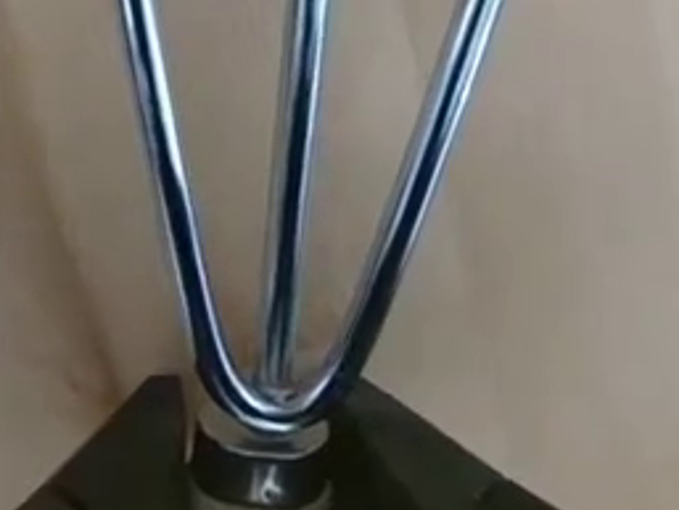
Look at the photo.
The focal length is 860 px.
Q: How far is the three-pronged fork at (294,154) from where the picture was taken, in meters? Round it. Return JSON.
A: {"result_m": 0.10}
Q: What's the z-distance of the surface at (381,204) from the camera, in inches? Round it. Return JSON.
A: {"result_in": 4}
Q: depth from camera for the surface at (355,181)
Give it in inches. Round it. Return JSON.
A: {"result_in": 4}
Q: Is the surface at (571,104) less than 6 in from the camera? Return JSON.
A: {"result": true}
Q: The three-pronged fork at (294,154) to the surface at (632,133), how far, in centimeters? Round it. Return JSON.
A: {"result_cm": 4}
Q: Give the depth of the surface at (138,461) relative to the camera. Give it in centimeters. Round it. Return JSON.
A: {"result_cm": 7}
